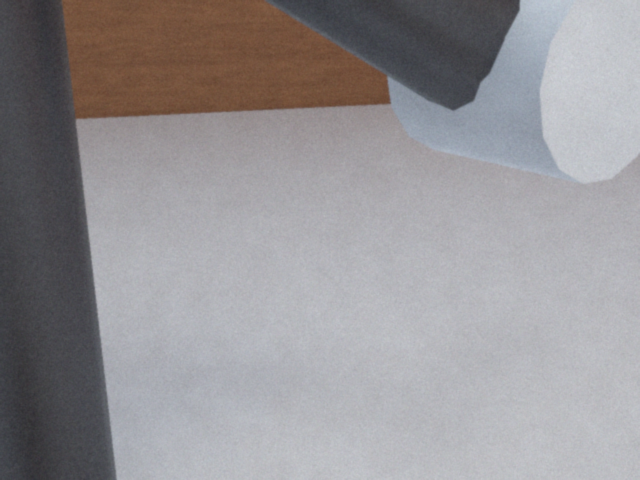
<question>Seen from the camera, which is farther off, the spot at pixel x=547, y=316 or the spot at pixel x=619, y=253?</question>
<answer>The spot at pixel x=619, y=253</answer>
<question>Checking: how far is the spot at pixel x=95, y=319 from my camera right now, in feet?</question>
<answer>1.4 ft</answer>
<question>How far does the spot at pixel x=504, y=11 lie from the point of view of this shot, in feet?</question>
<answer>1.4 ft</answer>
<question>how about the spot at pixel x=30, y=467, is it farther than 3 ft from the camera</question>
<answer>Nope</answer>
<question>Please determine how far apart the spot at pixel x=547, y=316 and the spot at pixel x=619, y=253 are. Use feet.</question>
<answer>1.1 ft</answer>
